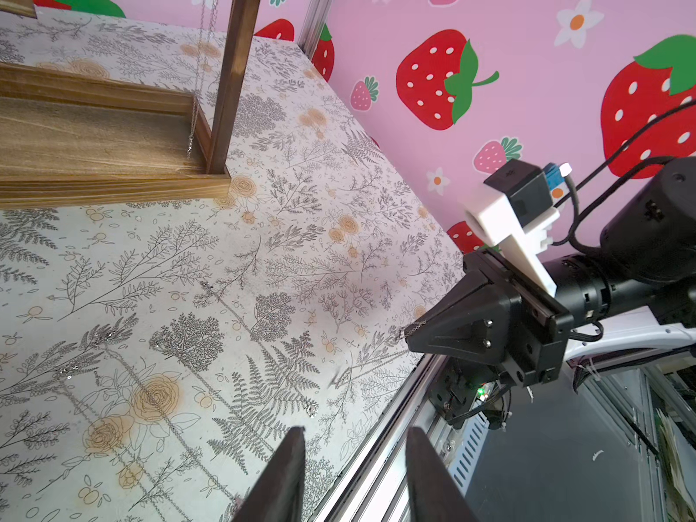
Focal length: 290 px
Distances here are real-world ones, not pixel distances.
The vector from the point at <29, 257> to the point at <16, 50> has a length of 11in.
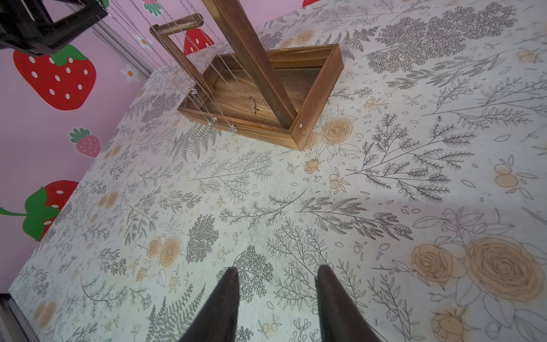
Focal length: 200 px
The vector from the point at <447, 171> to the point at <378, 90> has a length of 5in.
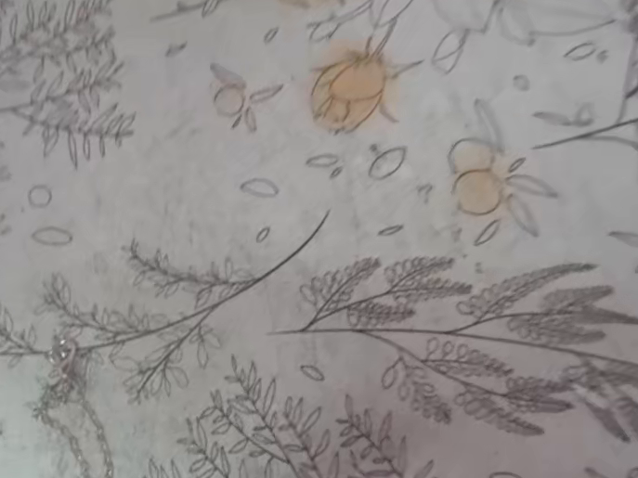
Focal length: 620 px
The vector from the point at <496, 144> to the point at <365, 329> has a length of 2in.
